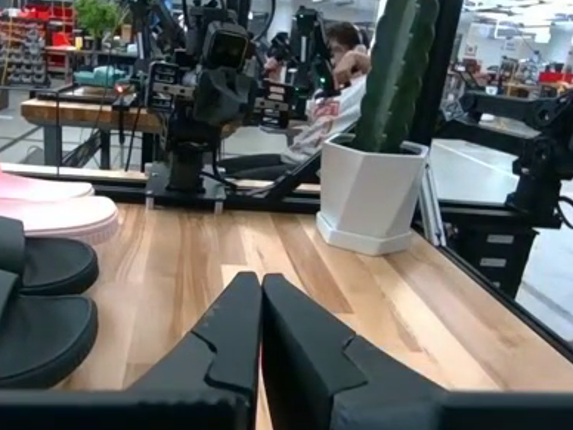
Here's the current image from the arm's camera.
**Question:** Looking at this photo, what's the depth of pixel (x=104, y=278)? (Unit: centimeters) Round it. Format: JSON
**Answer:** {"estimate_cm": 50}

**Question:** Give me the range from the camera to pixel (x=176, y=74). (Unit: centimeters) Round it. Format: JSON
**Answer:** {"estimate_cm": 68}

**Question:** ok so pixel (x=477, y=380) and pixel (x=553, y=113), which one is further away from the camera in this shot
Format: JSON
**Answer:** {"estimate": "pixel (x=553, y=113)"}

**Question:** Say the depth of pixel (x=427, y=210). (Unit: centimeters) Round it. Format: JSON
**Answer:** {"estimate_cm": 76}

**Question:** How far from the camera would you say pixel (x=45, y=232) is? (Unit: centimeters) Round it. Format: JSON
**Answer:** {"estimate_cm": 41}

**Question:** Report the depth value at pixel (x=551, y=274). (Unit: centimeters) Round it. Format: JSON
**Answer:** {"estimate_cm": 312}

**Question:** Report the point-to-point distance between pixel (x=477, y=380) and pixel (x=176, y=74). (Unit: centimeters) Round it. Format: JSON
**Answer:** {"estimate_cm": 53}

